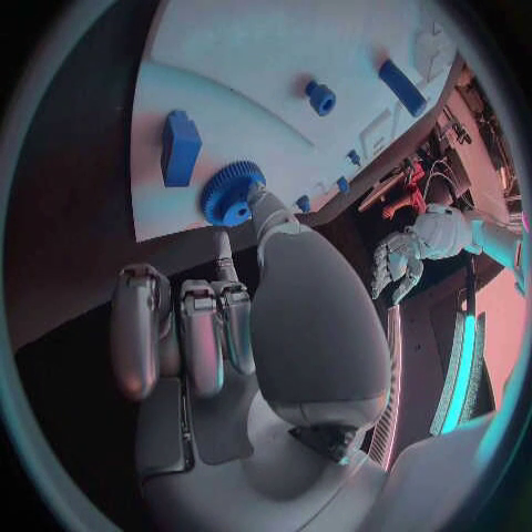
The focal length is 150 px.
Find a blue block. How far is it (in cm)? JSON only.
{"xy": [182, 141], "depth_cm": 4.5}
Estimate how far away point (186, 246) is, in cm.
17.3
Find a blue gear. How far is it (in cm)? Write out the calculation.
Location: (224, 200)
Edge pixels: (216, 224), (246, 161)
Size in the image = √((246 - 216)² + (224 - 161)²) = 70 px
Physical size ≈ 5.1 cm
Depth = focal length · physical size / size in the image = 150 · 5.1 / 70 = 10.9 cm
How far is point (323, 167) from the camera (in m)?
0.178
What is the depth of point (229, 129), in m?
0.072
